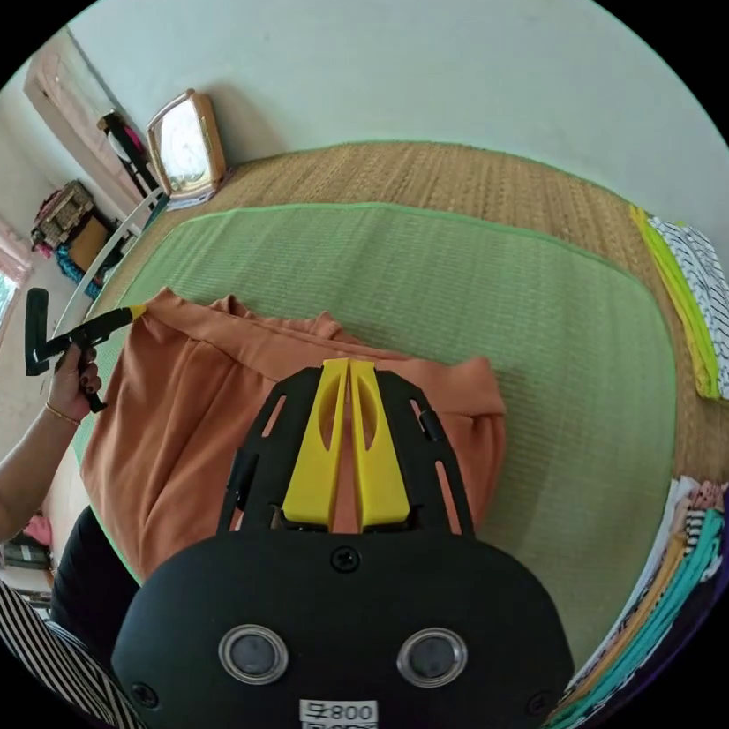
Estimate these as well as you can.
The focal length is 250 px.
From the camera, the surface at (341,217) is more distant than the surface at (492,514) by 7.7 inches.
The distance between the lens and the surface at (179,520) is 7.2 inches.
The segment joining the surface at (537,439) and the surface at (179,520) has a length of 14.9 inches.
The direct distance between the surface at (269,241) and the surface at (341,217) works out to 5.5 inches.
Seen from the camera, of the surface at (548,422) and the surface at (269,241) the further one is the surface at (269,241).
